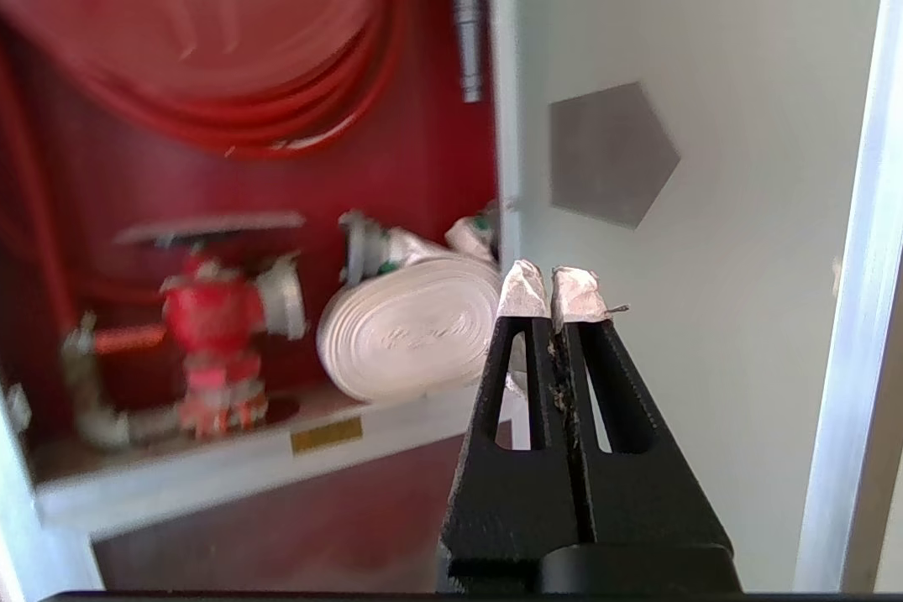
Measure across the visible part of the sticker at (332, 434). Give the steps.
Physical size: about 9.0 cm
Opposite edges: (291, 445), (362, 427)
Size in the image = sqrt((362 - 291)^2 + (445 - 427)^2) = 73 px
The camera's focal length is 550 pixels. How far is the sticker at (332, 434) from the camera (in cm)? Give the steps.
Distance = focal length * physical size / size in the image = 550 * 9.0 / 73 = 67.8 cm
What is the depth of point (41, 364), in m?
0.655
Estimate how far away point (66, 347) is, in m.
0.620
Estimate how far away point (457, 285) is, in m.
0.778
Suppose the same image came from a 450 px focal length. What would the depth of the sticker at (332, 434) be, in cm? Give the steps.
Distance = focal length * physical size / size in the image = 450 * 9.0 / 73 = 55.5 cm
